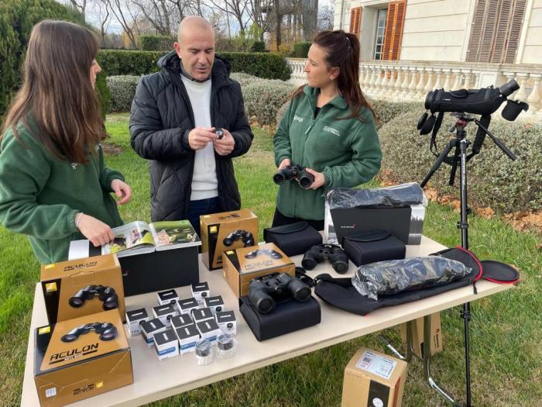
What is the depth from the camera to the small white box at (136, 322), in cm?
141.3
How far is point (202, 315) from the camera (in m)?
1.415
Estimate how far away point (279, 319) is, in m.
1.423
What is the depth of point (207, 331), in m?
1.351
